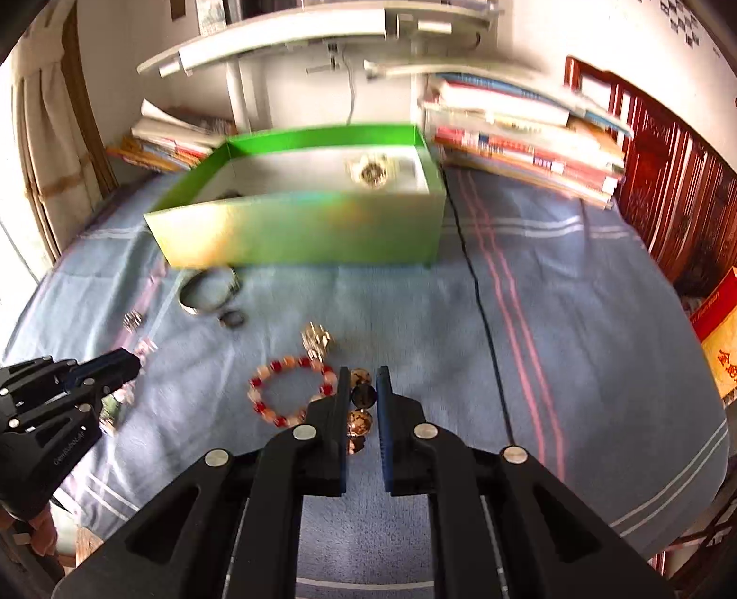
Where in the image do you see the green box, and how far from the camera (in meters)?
[299, 230], 0.230 meters

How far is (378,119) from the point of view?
0.527 meters

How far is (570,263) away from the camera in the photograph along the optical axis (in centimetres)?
25.5

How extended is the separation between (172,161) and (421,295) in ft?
1.795

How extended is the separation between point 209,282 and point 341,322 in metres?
0.142

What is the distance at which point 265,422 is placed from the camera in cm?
16.7

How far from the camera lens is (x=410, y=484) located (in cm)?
6.5

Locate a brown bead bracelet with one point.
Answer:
(362, 396)

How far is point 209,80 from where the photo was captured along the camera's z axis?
434 millimetres

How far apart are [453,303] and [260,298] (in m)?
0.161

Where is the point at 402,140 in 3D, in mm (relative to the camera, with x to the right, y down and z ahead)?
(47, -215, 350)

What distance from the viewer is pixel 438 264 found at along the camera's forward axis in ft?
0.842

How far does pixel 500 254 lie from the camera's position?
26.3 cm

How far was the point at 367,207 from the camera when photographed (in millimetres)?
211

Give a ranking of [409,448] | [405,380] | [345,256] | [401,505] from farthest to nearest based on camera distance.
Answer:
1. [345,256]
2. [405,380]
3. [401,505]
4. [409,448]

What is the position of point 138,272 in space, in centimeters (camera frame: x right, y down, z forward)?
(-27.5, -3.3, 26.9)

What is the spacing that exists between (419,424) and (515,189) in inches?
13.68

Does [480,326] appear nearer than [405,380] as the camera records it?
No
